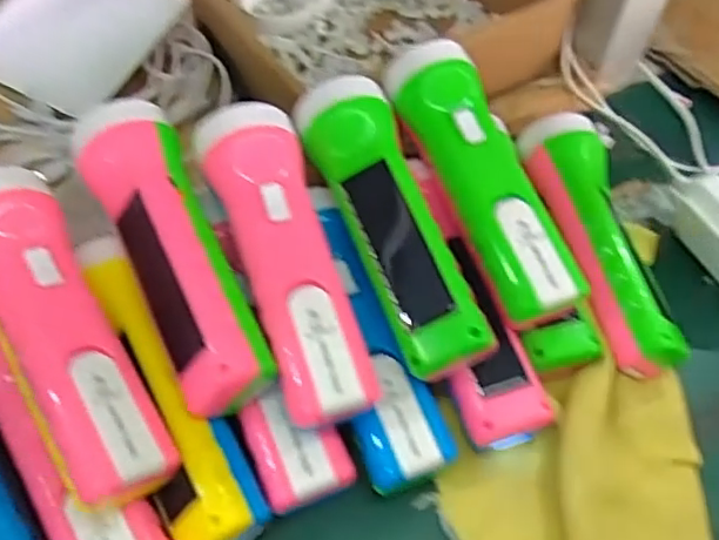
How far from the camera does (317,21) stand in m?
0.523

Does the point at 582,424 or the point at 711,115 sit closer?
the point at 582,424

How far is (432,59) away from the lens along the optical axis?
0.376 meters

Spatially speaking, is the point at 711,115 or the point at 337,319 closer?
the point at 337,319

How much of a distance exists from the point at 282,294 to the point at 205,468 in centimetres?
8.4

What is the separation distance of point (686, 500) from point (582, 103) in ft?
0.869

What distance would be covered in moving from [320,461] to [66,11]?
0.392 metres

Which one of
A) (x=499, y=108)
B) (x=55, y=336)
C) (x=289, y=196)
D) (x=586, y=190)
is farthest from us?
(x=499, y=108)

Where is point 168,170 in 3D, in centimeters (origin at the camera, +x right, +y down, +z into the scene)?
(-9.4, -4.9, 33.8)

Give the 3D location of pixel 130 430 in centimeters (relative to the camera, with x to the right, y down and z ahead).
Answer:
(-9.4, 6.6, 28.4)

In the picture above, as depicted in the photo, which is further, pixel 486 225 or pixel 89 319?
pixel 486 225

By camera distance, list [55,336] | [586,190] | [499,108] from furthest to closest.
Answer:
[499,108]
[586,190]
[55,336]

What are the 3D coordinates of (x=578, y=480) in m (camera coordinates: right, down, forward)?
(0.106, 0.102, 0.332)

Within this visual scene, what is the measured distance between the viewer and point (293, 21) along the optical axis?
509 millimetres

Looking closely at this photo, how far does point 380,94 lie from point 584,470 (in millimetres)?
220

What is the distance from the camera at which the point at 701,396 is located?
39.3cm

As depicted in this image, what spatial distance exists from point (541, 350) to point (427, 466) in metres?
0.088

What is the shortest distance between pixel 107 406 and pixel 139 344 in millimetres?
45

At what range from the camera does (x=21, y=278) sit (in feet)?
0.994

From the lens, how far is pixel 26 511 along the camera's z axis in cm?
29.8

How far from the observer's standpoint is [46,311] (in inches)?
11.79

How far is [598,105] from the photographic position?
465 millimetres

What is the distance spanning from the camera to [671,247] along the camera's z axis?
1.446 feet
